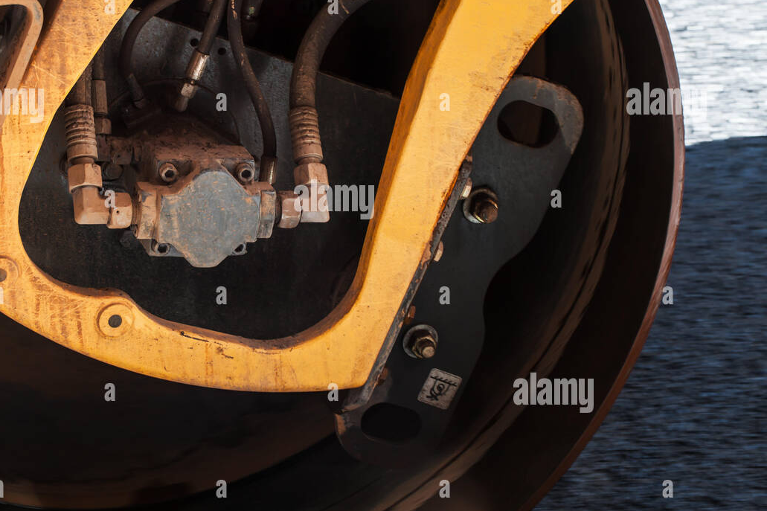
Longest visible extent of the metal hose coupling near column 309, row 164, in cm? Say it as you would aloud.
Fourteen centimetres.
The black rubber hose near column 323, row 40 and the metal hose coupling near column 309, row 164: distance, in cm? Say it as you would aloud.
Sixteen centimetres.
